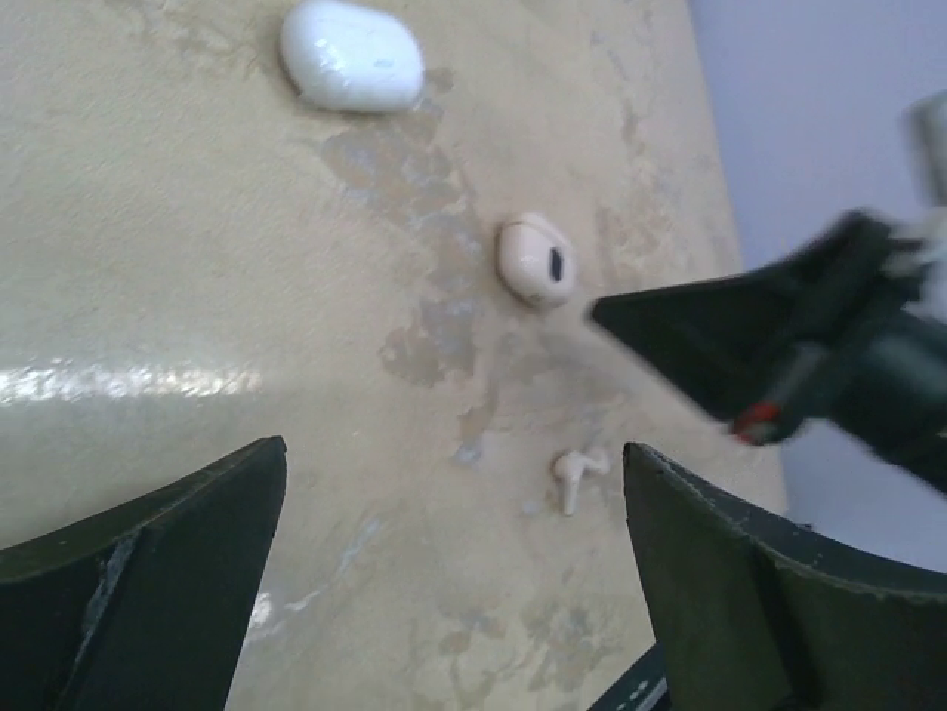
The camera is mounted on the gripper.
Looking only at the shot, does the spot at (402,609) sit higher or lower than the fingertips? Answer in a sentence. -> The spot at (402,609) is lower in the shot.
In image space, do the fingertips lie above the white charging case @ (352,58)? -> No.
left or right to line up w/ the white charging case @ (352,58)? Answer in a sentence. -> To grasp the white charging case @ (352,58), the jaws have to slide left.
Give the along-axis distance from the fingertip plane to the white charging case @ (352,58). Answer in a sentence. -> In the pointing direction, the distance still to close between the jaws and the white charging case @ (352,58) is 145 mm.
